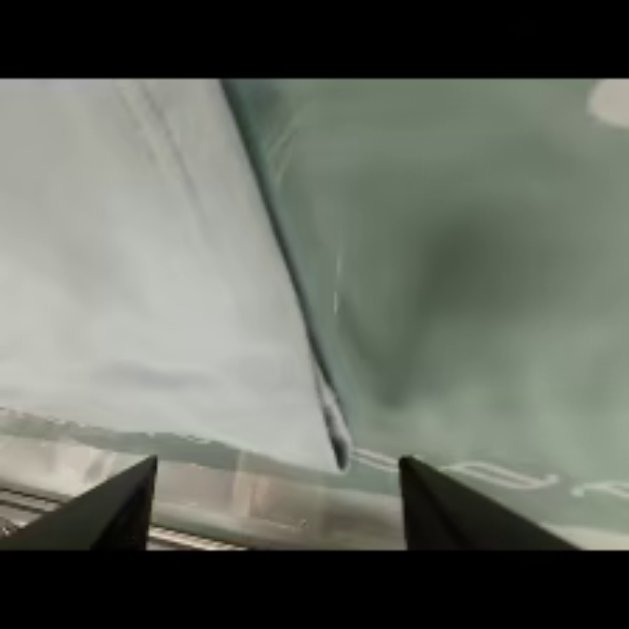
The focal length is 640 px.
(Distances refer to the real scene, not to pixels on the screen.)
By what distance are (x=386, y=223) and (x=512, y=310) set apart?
0.036 m

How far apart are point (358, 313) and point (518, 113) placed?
6.6 cm

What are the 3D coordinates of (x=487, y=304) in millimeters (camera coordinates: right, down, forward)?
(49, -10, 148)

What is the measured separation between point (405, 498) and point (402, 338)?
51 mm

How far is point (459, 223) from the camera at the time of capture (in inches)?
5.29

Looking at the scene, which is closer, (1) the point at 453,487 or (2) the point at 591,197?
(2) the point at 591,197

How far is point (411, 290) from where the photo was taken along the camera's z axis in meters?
0.154

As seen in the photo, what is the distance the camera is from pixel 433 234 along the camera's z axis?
5.46 inches

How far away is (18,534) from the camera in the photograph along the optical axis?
0.450ft

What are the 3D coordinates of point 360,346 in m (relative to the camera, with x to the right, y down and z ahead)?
(0.024, -0.001, 0.176)

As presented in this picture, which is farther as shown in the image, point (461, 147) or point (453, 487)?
point (453, 487)

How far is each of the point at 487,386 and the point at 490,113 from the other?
0.077 m

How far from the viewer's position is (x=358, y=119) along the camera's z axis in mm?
125

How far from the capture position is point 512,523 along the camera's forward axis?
0.472ft

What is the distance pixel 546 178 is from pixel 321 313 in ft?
0.223

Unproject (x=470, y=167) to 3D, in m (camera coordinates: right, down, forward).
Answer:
(0.038, -0.035, 0.124)

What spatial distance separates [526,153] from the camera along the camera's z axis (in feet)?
0.386

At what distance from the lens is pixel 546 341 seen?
15.0 centimetres

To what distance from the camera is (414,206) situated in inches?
5.33
